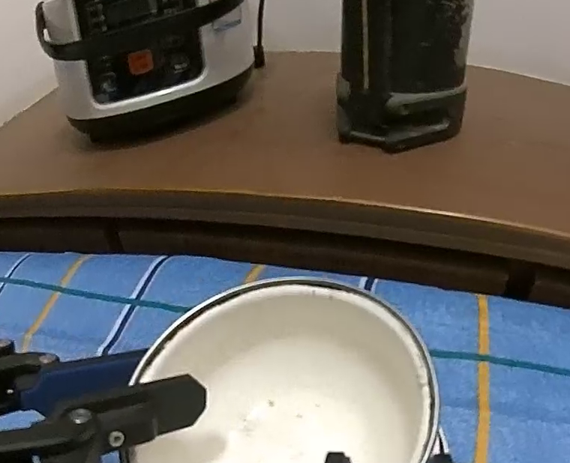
Does the rice cooker at 151,31 appear deeper in the image than the spot at pixel 223,77? No
how far away is the spot at pixel 408,282 from the camera in this shot
(Unit: millimetres) Number only. 330
how far the rice cooker at 151,31 from the spot at pixel 223,77
(Unit: millimetres) Number only. 91
